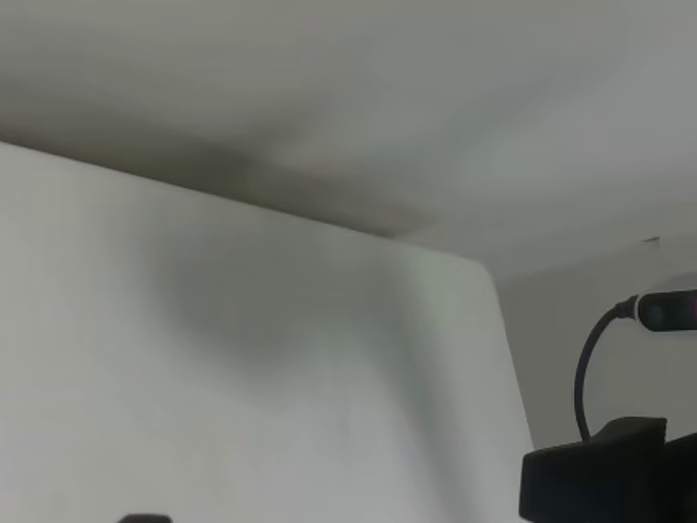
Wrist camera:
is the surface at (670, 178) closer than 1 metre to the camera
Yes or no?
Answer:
Yes
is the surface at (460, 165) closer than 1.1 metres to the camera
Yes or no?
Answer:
Yes
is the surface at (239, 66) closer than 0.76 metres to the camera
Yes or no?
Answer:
Yes
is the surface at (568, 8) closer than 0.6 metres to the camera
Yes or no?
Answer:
Yes
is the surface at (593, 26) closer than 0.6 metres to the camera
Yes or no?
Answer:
Yes
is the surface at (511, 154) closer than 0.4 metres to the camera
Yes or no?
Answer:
No
